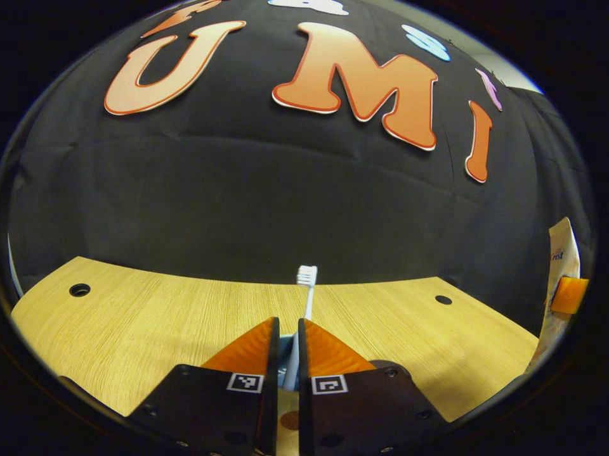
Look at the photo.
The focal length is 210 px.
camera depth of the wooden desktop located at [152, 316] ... 0.240 m
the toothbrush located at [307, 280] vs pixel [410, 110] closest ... the toothbrush located at [307, 280]
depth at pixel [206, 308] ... 0.313 m
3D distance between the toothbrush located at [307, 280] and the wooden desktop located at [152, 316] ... 0.288 m
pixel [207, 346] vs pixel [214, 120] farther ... pixel [214, 120]
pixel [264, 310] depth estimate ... 0.352 m
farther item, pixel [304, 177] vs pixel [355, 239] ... pixel [355, 239]
